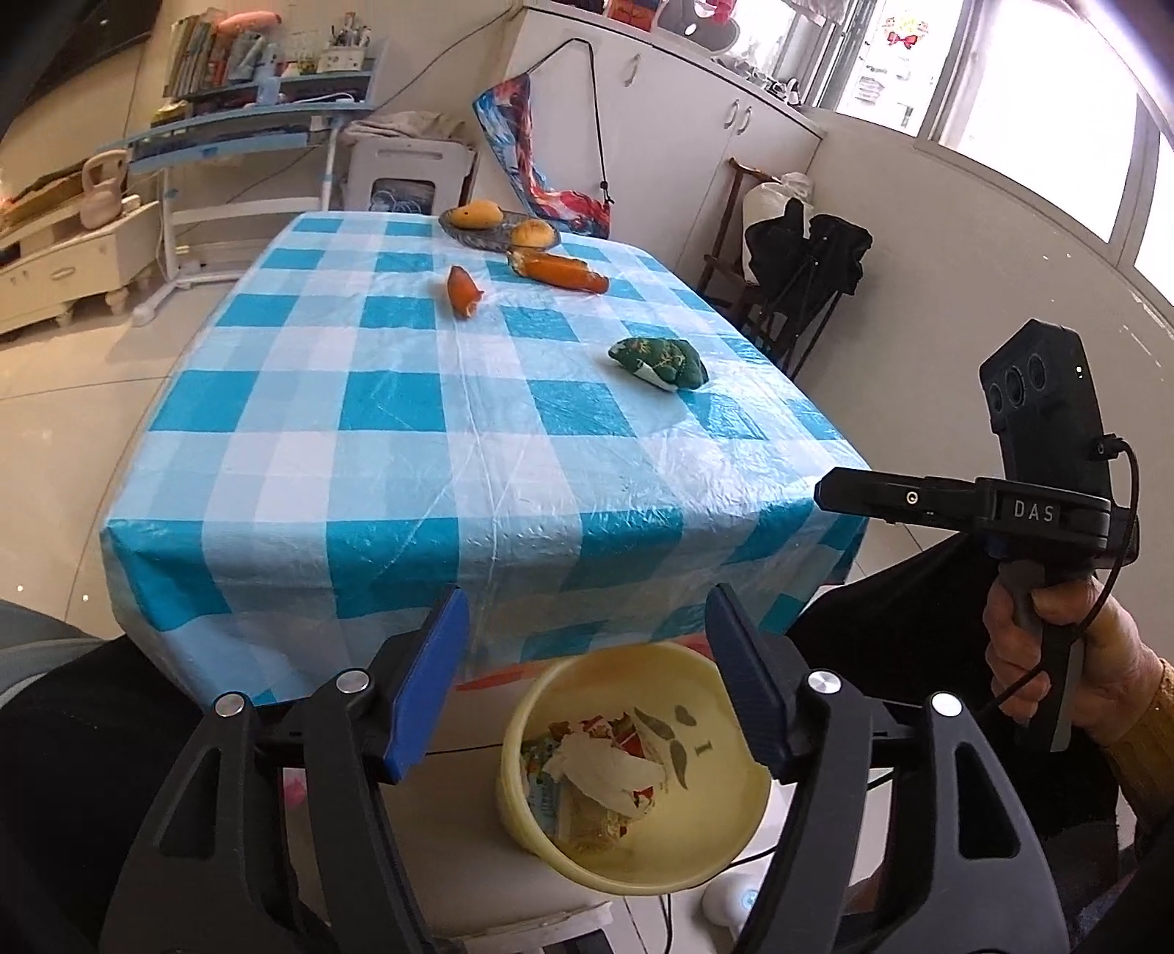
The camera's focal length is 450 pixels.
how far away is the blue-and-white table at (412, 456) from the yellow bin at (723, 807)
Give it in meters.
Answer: Looks like 0.401 meters.
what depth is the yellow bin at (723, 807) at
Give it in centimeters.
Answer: The yellow bin at (723, 807) sits about 32.4 centimeters away.
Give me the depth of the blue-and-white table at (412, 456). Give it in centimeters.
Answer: The blue-and-white table at (412, 456) sits about 19.9 centimeters away.
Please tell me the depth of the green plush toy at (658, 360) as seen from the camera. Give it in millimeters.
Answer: 306 millimeters from the camera.
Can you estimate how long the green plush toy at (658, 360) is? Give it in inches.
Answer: Roughly 2.6 inches.
